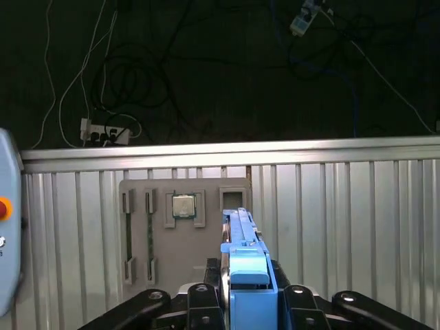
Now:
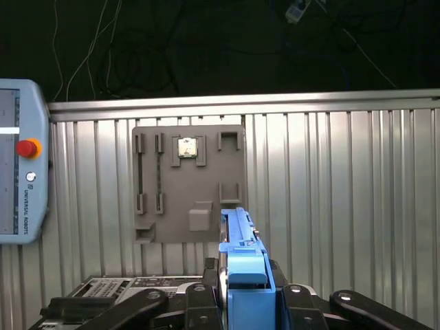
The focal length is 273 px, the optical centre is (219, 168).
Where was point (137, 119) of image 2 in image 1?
[125, 171]
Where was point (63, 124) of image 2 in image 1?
[40, 175]
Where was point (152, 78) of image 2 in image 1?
[149, 94]
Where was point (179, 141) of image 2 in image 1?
[174, 198]
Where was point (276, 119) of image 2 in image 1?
[287, 170]
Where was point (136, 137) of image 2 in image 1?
[123, 195]
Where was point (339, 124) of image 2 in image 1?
[360, 176]
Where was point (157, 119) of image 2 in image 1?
[149, 171]
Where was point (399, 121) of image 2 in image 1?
[430, 172]
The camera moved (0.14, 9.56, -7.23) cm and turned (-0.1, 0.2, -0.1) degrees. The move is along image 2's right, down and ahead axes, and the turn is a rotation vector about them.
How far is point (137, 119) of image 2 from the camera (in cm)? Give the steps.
Same point in image 1: (125, 171)
Lens distortion: small
With the camera's turn undone = (125, 171) rotated by (0.1, -0.2, 0.1) degrees = (124, 170)
Shift in y = 170 − 119 = 51 px
Pixels from centre = 170 − 168 = 2 px
Depth = (focal length × move down − pixels from centre × move ahead) ÷ shift = (273 × 9.56 − 2 × (-7.23)) ÷ 51 = (2609.88 − (-14.46)) ÷ 51 = 2624.34 ÷ 51 = 51.5 cm
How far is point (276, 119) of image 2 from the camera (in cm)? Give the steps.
Same point in image 1: (287, 170)
Lens distortion: small
With the camera's turn undone = (287, 170) rotated by (0.1, -0.2, 0.1) degrees = (286, 170)
Shift in y = 170 − 119 = 51 px
Pixels from centre = 170 − 168 = 2 px
Depth = (focal length × move down − pixels from centre × move ahead) ÷ shift = (273 × 9.56 − 2 × (-7.23)) ÷ 51 = (2609.88 − (-14.46)) ÷ 51 = 2624.34 ÷ 51 = 51.5 cm
